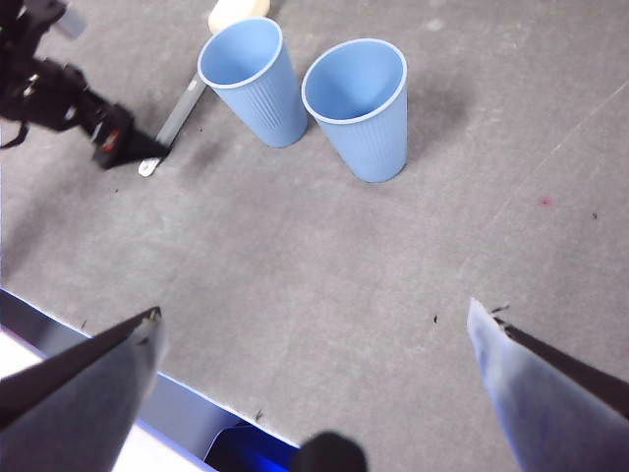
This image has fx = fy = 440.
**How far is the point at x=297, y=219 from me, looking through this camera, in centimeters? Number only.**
43.4

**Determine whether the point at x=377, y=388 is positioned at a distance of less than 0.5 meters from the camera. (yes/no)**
yes

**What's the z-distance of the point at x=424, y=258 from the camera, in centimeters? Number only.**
37.8

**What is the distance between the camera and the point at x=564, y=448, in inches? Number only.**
3.6

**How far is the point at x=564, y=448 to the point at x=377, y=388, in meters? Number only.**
0.264

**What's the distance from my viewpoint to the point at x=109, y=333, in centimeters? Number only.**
10.6

